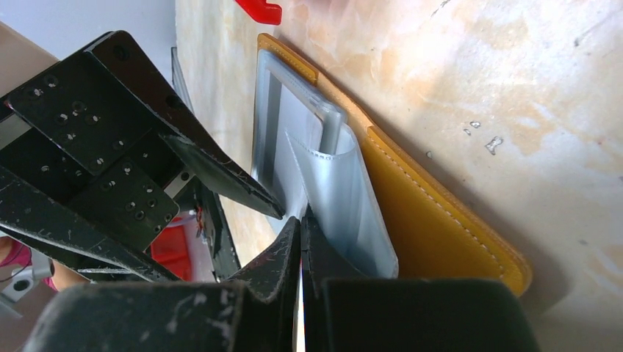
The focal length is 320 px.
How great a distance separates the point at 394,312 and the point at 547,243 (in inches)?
1.99

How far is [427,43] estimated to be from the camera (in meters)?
0.08

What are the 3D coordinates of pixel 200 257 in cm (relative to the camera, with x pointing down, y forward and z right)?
(14.7, 58.5, -20.6)

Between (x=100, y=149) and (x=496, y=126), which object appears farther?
(x=100, y=149)

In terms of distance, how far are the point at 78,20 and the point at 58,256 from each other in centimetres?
51.4

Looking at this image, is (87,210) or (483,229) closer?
(483,229)

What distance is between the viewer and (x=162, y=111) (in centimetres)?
16.1

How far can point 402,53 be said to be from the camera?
9.2 cm

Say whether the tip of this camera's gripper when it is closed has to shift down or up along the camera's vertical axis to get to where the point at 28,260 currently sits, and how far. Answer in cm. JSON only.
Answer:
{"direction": "down", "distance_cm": 16.1}

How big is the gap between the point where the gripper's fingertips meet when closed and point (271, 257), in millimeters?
56

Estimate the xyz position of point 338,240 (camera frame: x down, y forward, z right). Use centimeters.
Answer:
(2.3, 11.6, 1.0)

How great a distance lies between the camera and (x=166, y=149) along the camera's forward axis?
0.20m

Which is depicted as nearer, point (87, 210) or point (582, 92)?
point (582, 92)

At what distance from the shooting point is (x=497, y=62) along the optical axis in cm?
6.8

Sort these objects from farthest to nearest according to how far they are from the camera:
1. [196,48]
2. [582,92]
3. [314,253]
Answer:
[196,48] → [314,253] → [582,92]

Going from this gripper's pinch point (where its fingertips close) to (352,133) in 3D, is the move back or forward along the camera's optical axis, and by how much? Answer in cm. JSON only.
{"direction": "back", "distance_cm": 3.6}

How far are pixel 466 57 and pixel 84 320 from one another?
8.5cm

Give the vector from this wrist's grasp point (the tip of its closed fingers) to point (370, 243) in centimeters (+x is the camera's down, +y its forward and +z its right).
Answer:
(0.1, -4.6, 2.3)

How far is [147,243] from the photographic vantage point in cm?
19.4

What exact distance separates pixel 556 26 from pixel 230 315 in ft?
0.24

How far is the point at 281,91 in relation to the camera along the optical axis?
0.488 feet

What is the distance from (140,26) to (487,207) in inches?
24.99

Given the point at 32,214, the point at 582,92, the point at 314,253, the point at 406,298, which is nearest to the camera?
the point at 406,298

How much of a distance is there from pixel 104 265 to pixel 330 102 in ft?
0.45

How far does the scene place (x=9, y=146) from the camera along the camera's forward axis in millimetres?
146

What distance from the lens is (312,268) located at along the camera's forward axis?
0.09 metres

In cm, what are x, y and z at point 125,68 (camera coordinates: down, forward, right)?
(-5.5, 15.7, -9.3)
